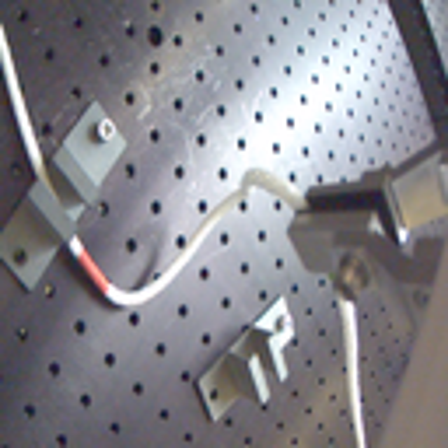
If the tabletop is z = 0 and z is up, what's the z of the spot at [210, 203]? Its height is 0.0 cm.
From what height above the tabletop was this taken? The camera is at 21.6 cm.
